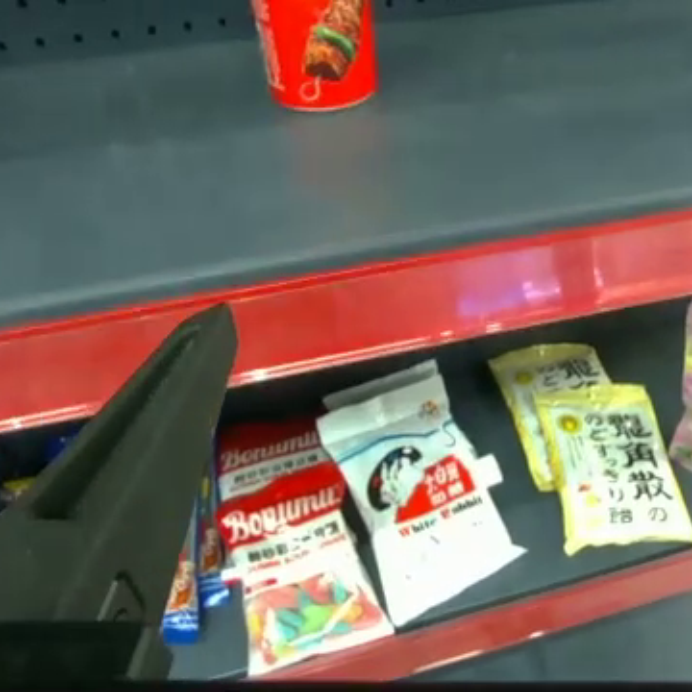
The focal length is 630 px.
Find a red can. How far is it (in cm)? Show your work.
Location: (318, 47)
Opposite edges: (264, 55), (373, 55)
Span in the image = 373 - 264 = 109 px
Physical span ~ 6.3 cm
Depth = focal length * physical span / span in the image = 630 * 6.3 / 109 = 36.4 cm
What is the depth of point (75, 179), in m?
0.322
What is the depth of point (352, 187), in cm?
30.4
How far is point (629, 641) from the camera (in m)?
0.932
